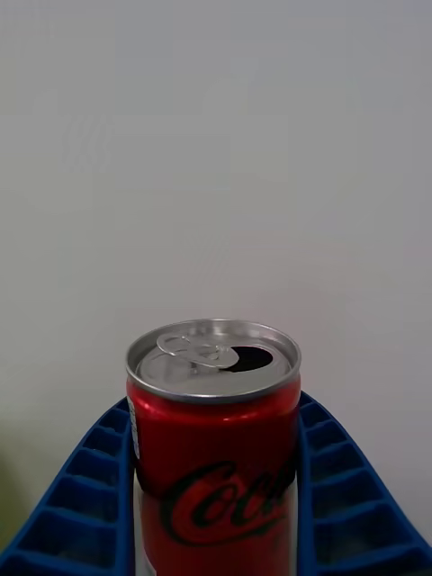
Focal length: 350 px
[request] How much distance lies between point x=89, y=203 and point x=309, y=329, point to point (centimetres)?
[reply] approx. 14.2 cm
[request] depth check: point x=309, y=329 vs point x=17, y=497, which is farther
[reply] point x=17, y=497
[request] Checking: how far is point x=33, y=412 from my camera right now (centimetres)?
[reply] approx. 24.7 cm
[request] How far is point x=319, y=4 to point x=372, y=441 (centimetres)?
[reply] approx. 22.3 cm
